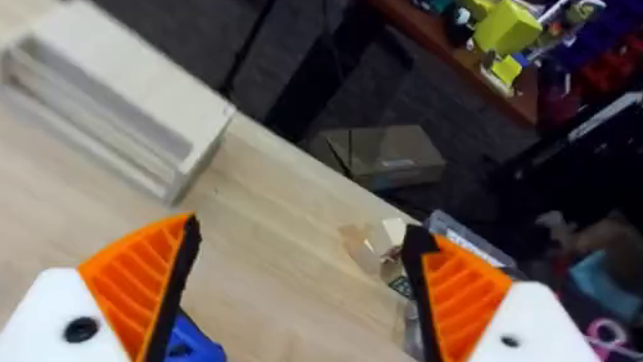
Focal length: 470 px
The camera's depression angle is 41 degrees.
